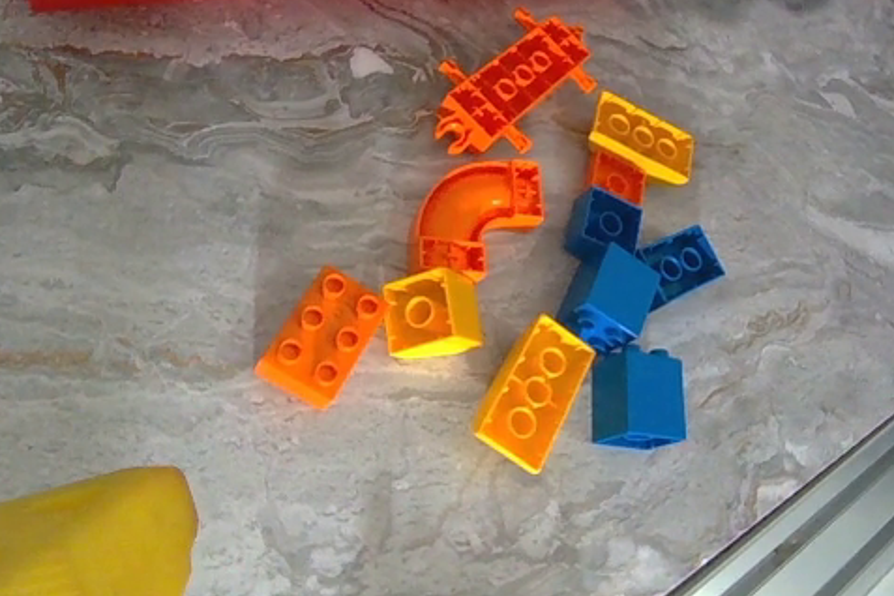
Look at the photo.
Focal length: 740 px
Suppose the image is mirrored top-to-bottom; is the yellow lego @ [531, 396] then positioned higher in it than the yellow brick @ [632, 134]? Answer: yes
If this photo were mirrored horizontally, on which side of the yellow brick @ [632, 134] would the gripper appear, right or left? Answer: right
